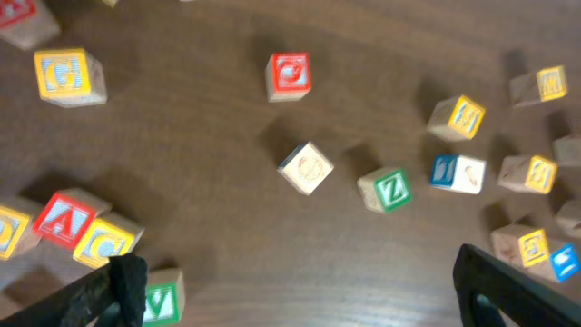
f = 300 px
Which direction in the image, down or up, should the plain cube seen at (305, 168) be moved toward the red cube seen at (290, 74)?
(A) up
(B) down
Answer:
A
which way do i move the gripper sideways to get away from the plain cube seen at (305, 168)?
(A) left
(B) right
Answer:
A
